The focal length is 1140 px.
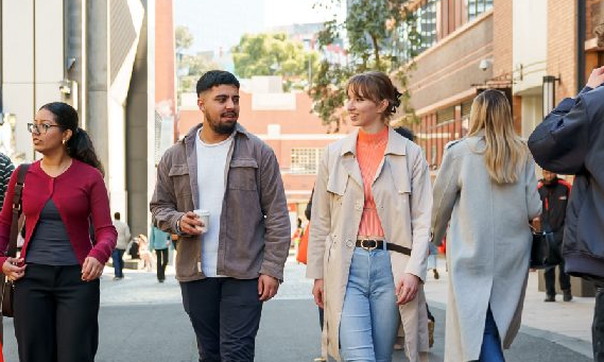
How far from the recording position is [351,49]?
98.0ft

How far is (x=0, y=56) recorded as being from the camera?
98.7 ft

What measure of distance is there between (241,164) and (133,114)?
38.0 metres

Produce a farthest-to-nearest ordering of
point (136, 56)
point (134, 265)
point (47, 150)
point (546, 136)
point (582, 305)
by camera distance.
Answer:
point (136, 56) → point (134, 265) → point (582, 305) → point (47, 150) → point (546, 136)

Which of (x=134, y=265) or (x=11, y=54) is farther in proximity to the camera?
(x=134, y=265)

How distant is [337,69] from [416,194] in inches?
1054

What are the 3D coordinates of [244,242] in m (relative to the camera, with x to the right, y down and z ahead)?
(-0.29, 0.31, 5.72)

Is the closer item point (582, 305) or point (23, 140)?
point (582, 305)

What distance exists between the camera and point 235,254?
18.7ft

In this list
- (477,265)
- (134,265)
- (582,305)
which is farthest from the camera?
(134,265)

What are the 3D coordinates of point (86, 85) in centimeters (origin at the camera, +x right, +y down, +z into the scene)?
(-618, -274, 3229)

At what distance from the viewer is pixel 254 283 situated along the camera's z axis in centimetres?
572

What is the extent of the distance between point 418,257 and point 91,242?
161cm

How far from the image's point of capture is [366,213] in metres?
5.63

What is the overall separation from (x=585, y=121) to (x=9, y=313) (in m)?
3.39

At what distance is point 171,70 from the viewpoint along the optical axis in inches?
2653

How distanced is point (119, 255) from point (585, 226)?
2178 cm

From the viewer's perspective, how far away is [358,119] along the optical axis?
18.6ft

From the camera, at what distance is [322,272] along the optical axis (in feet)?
18.8

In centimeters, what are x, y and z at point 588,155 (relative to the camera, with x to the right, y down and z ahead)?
(103, -9, 421)

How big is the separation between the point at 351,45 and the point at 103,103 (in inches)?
308

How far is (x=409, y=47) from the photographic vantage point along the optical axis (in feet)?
110
